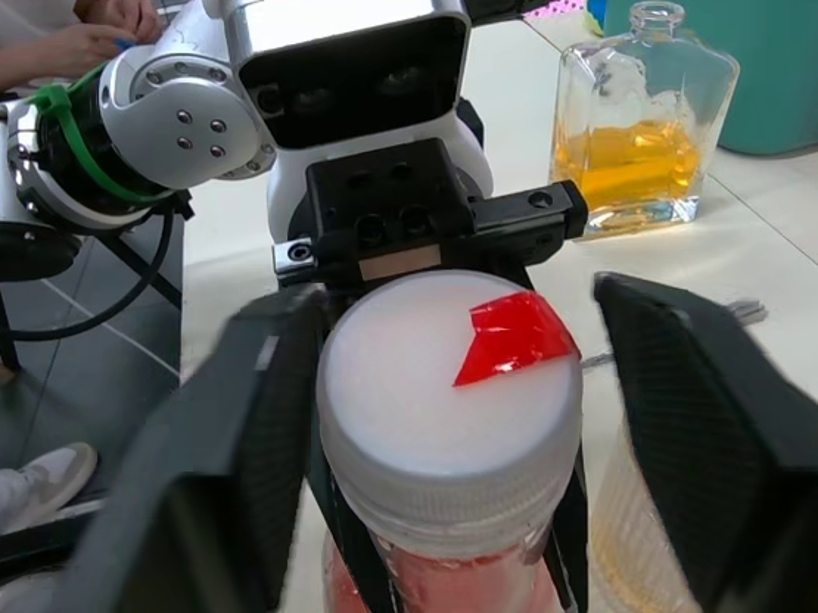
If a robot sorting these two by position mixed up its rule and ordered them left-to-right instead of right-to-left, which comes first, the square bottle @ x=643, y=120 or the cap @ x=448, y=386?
The cap.
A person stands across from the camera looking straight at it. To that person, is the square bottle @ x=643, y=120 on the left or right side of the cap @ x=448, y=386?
Left.
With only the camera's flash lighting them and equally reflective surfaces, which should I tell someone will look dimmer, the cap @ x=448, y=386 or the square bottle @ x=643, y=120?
The square bottle.
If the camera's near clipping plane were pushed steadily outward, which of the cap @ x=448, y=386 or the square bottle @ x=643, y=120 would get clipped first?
The cap.
